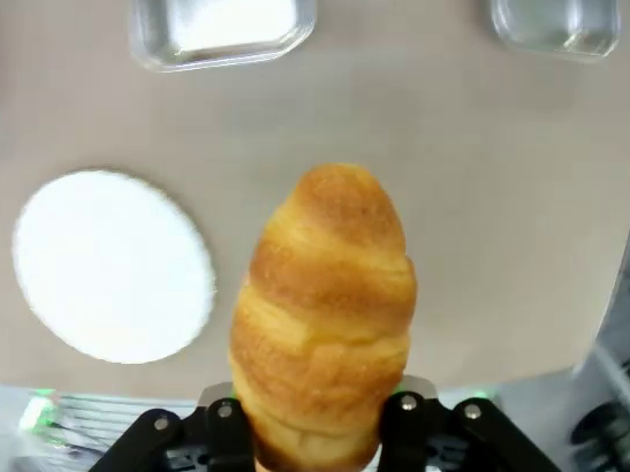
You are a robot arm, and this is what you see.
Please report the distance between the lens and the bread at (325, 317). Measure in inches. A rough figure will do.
About 4 inches from the camera.

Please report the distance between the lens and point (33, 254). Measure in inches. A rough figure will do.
About 15 inches from the camera.

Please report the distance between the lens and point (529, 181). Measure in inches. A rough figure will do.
About 14 inches from the camera.

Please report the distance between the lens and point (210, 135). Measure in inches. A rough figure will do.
About 14 inches from the camera.

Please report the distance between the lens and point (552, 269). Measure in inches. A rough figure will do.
About 16 inches from the camera.

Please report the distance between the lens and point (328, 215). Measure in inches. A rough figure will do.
About 4 inches from the camera.

